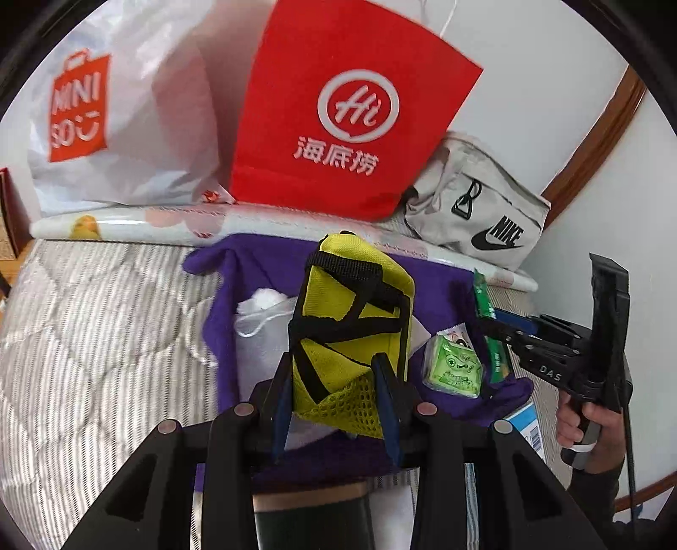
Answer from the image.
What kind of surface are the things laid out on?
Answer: A pale, quilted surface like a mattress
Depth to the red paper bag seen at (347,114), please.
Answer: 219 mm.
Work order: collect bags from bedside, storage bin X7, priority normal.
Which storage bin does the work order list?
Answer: The work order lists storage bin X7.
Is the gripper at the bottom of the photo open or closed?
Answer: It is partly closed, with its fingers around a yellow and black item.
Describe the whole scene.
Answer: A black gripper holds a yellow and black mesh item above a purple cloth on a pale quilted surface, with small packets on the cloth. Behind it are a white bag with an orange logo, a large red bag with white writing, and a light-coloured Nike bag. On the right, a hand holds another black device.
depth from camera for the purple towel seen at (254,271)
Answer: 220 mm.
